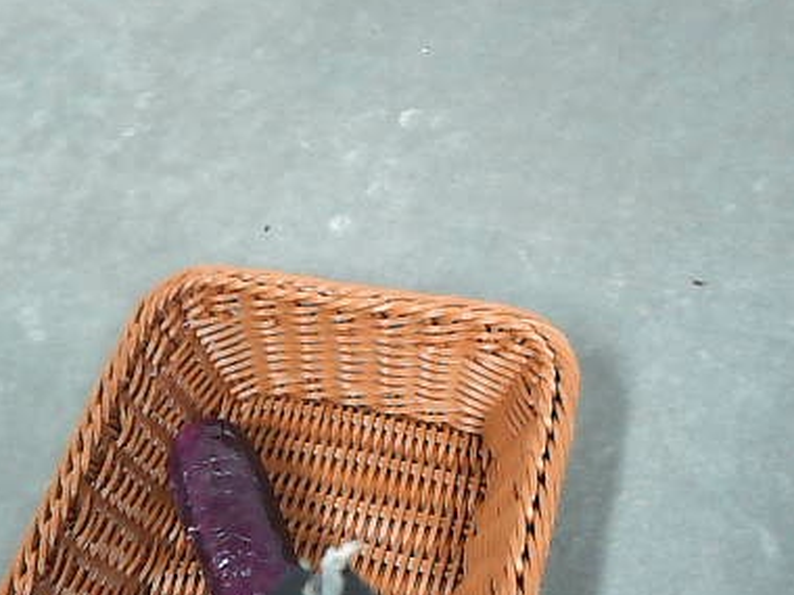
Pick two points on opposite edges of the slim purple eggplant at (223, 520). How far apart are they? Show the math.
True size ≈ 3.8 cm
Edge pixels: (186, 534), (274, 501)
Apparent size = sqrt((274 - 186)^2 + (534 - 501)^2) = 94 px
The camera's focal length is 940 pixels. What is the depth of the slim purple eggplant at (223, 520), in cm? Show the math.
Depth = focal length * true size / apparent size = 940 * 3.8 / 94 = 38.0 cm
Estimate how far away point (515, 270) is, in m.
0.48
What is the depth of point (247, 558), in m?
0.36
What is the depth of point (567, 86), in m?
0.54
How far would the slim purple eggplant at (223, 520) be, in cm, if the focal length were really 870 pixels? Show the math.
Depth = focal length * true size / apparent size = 870 * 3.8 / 94 = 35.2 cm
